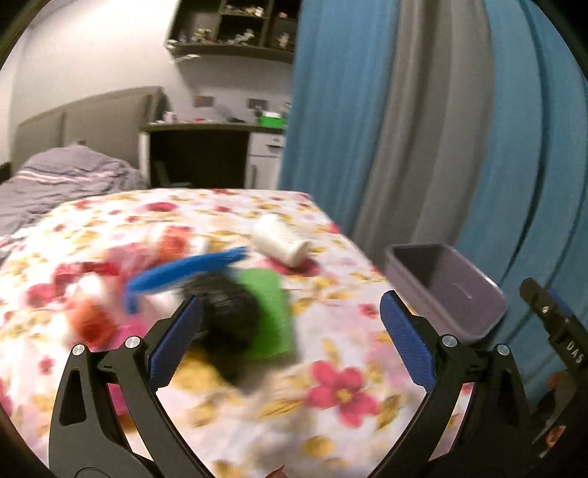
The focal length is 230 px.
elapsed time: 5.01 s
### Checking: how far is the spot at pixel (278, 73) from my camera right now?
~62 inches

### Estimate depth: the flowery bed at pixel (330, 396).
~7 inches

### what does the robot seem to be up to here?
tidying up scattered items

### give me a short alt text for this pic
A black gripper hovers over a pile of colourful items on a floral surface, with curtains behind.

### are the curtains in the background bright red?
No, they're blue and grey.

### The flowery bed at pixel (330, 396) is how far from the purple bin at pixel (446, 290)?
~16 inches

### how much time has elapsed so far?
5.01 s

### Quick sanity check: the purple bin at pixel (446, 290) more than 30 inches out from the camera? Answer yes or no.
No

